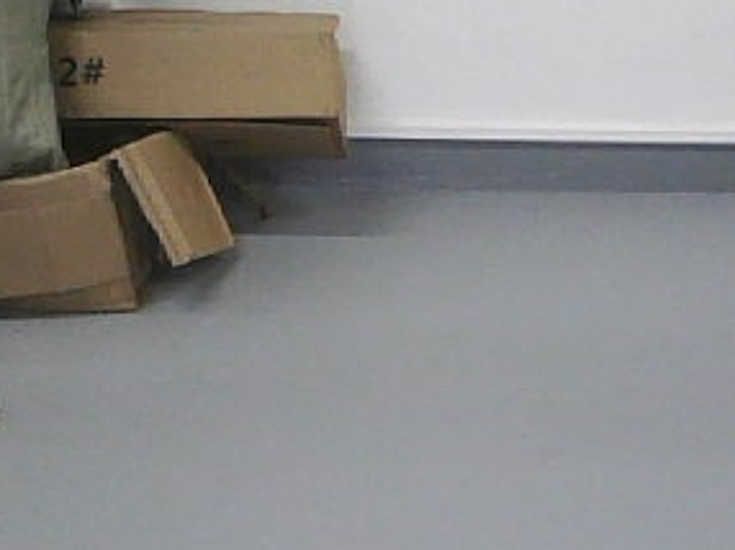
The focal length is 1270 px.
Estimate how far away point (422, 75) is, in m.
2.501
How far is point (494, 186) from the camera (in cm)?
262.1
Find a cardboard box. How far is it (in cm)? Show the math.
Location: (250, 83)
Endpoints: (197, 14), (197, 147)
Apparent size = 147 - 14 = 133 px
True size: about 24.5 cm
Depth = focal length * true size / apparent size = 1270 * 24.5 / 133 = 233.9 cm
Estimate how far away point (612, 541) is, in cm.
162.9
